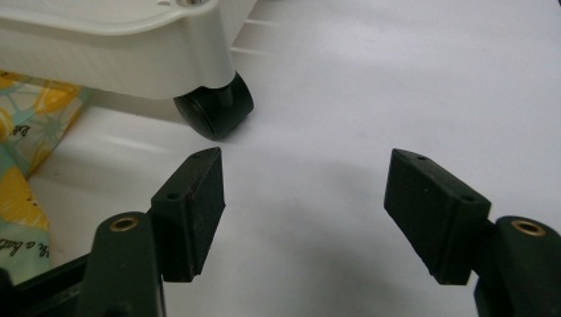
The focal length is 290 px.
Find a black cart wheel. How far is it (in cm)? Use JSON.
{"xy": [215, 106], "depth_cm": 13.8}
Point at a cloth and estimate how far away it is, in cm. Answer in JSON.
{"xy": [27, 132], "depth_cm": 14.8}
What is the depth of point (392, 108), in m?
0.165
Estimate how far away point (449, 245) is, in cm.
7.1
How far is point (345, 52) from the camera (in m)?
0.191
